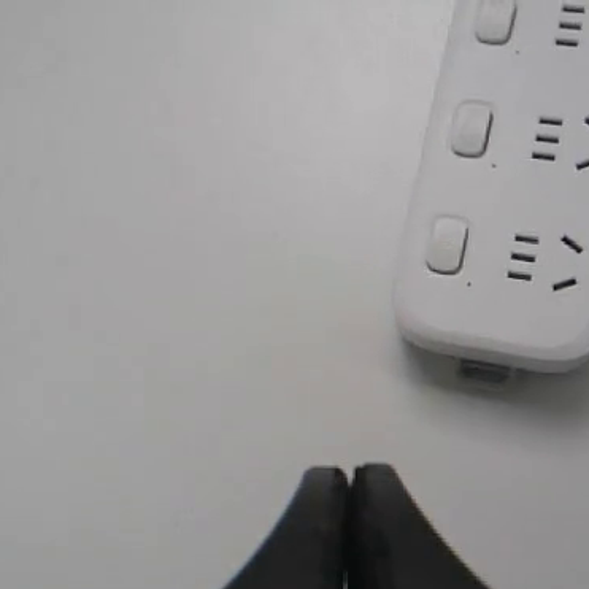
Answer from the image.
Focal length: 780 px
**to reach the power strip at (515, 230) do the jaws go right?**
yes

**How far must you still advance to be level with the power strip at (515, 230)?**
15.3 centimeters

